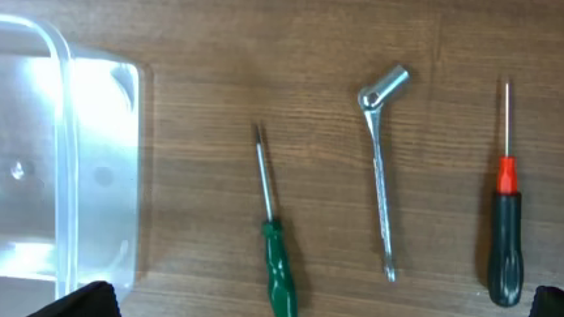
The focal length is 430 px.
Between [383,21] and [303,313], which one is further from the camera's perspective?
[303,313]

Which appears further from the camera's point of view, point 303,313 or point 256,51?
point 303,313

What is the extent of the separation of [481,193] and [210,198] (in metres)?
0.182

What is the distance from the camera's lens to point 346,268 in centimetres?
29.1

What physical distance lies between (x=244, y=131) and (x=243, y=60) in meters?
0.046

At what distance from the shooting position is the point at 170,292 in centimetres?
31.1

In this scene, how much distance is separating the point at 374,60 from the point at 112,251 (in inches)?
8.78

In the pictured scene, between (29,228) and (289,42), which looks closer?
(289,42)

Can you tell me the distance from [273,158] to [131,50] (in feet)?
0.388

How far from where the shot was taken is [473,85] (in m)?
0.262

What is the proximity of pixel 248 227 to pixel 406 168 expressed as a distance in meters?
0.115

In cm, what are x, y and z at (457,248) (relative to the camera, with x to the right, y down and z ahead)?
(11.9, 6.1, 27.8)

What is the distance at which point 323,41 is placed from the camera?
0.890 feet

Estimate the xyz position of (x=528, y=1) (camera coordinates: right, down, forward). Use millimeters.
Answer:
(156, -99, 250)

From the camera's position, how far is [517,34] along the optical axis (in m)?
0.254

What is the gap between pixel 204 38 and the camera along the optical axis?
0.282 meters

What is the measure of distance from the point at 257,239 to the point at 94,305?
0.209 m

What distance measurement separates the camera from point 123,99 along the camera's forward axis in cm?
29.5

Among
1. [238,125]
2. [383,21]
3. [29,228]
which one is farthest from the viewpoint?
[29,228]

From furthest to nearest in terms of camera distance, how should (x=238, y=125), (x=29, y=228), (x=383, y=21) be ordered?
1. (x=29, y=228)
2. (x=238, y=125)
3. (x=383, y=21)

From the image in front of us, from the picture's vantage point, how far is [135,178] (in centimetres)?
30.1

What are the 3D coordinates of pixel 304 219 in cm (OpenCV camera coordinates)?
(1.6, 4.2, 29.0)

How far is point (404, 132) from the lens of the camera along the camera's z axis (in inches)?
10.72
